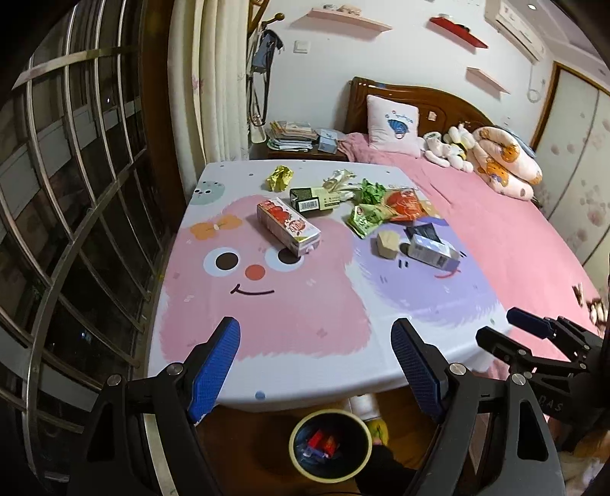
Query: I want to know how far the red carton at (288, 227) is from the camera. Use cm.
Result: The red carton at (288, 227) sits about 42.4cm away.
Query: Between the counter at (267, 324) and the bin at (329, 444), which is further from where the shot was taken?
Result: The bin is further away.
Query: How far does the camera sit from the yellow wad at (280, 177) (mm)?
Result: 570mm, roughly.
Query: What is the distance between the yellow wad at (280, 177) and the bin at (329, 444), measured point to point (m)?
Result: My estimate is 0.875m.
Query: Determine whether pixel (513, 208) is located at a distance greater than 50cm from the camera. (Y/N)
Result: Y
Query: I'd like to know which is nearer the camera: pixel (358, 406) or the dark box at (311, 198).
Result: That would be the dark box at (311, 198).
